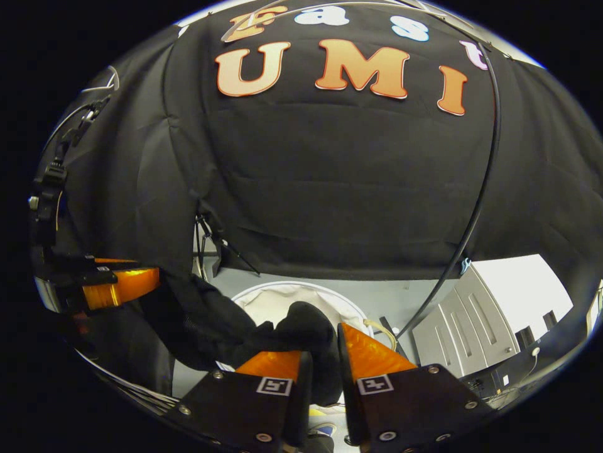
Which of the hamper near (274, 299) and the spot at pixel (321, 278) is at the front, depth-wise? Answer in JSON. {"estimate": "hamper near (274, 299)"}
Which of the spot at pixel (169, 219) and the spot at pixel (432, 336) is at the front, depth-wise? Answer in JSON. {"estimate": "spot at pixel (432, 336)"}
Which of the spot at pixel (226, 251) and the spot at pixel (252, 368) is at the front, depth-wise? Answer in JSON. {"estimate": "spot at pixel (252, 368)"}
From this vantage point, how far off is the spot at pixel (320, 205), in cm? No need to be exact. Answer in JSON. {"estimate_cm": 93}
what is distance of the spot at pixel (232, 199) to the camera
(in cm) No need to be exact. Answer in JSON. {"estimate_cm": 94}
